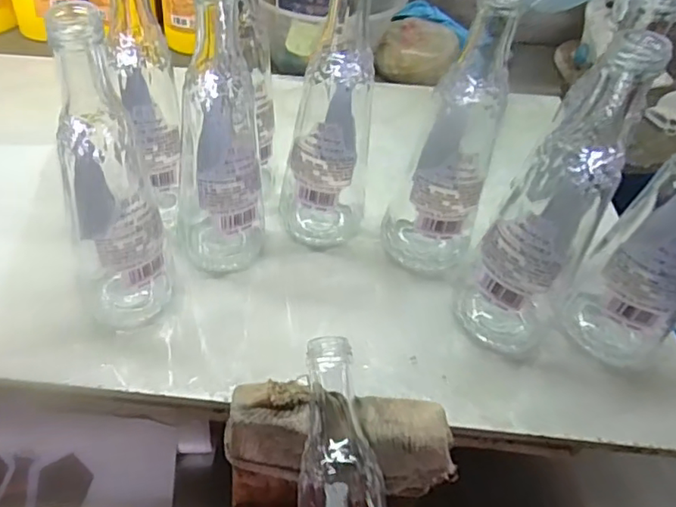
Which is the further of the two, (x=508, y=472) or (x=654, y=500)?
(x=508, y=472)

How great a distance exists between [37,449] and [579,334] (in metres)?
0.41

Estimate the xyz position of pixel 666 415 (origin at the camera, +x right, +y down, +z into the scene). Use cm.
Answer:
(21.0, 10.4, 42.1)

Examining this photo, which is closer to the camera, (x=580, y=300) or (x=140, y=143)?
(x=140, y=143)

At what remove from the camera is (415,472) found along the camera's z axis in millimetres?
357

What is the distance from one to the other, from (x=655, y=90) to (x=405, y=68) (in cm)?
25.8

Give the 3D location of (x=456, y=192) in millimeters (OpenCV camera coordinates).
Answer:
(78, -42, 409)

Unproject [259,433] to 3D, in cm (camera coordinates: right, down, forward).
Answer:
(-4.7, 10.4, 34.2)

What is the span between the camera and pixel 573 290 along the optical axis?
0.44 m

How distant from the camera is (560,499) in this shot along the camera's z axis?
1.686ft

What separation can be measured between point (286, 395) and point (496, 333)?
171 mm

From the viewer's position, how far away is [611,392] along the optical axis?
1.408ft

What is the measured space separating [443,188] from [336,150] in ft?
0.25

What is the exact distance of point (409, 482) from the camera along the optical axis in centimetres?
36.1

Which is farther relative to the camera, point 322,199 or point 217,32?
point 322,199

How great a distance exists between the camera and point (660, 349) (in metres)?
0.44

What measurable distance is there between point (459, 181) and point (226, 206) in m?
0.16

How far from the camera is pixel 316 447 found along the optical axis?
1.110 feet

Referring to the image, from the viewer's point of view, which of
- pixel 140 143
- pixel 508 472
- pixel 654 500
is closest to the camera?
pixel 140 143

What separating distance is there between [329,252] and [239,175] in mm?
117

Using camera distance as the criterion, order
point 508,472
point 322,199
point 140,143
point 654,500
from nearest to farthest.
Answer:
point 140,143 < point 322,199 < point 654,500 < point 508,472

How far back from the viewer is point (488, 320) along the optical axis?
0.44 meters

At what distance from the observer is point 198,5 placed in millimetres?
315
